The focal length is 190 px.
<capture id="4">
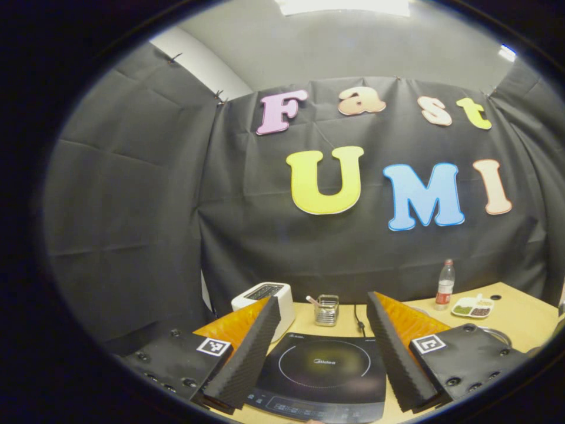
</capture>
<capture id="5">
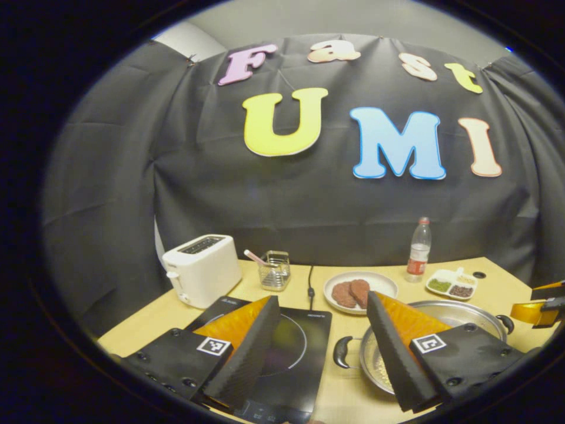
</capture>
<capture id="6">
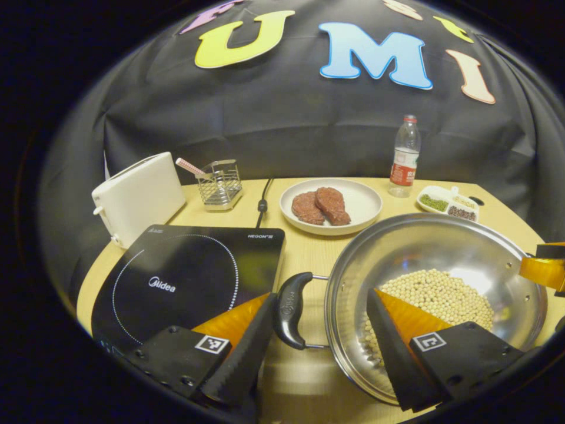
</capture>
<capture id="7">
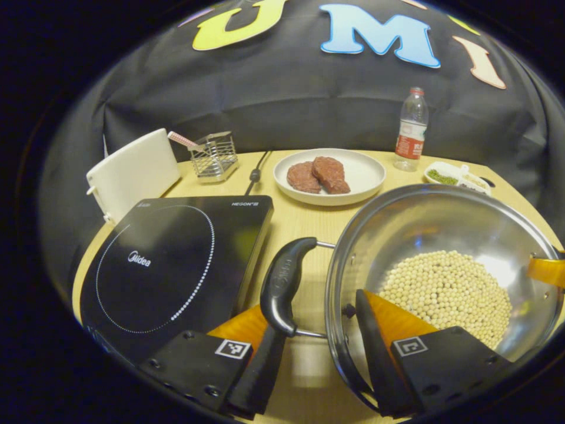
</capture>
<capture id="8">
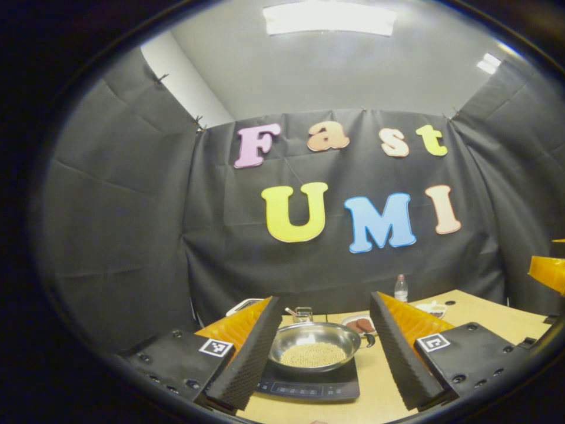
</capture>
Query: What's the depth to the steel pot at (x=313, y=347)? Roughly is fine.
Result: about 46 centimetres
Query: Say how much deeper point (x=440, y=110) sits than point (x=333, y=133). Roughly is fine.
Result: about 42 centimetres
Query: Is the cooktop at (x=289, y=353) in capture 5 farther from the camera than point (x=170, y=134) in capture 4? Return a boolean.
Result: false
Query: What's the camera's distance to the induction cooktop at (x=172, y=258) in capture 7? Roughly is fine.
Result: about 17 centimetres
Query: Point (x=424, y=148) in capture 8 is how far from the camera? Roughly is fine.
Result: about 92 centimetres
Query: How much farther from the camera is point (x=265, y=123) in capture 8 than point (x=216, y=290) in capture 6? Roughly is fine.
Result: 100 centimetres
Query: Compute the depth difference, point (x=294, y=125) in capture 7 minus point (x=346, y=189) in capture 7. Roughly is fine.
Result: about 20 centimetres
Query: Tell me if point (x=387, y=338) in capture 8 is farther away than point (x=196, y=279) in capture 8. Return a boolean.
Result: false
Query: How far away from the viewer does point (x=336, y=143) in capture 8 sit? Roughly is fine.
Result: about 105 centimetres
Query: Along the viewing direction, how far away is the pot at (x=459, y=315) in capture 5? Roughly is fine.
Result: about 20 centimetres
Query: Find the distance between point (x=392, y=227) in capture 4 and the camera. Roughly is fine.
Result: about 67 centimetres
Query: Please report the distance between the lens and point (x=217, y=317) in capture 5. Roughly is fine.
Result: about 35 centimetres
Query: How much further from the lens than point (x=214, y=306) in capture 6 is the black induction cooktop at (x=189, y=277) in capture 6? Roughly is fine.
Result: about 4 centimetres
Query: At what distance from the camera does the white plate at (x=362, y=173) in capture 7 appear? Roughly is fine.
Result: about 35 centimetres
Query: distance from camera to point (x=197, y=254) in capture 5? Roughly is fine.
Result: about 46 centimetres
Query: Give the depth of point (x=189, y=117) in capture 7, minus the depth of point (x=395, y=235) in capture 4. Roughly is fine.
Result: -18 centimetres
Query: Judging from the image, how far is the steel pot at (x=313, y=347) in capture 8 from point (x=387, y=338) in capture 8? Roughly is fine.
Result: about 58 centimetres
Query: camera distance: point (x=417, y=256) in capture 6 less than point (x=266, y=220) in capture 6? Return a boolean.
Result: true
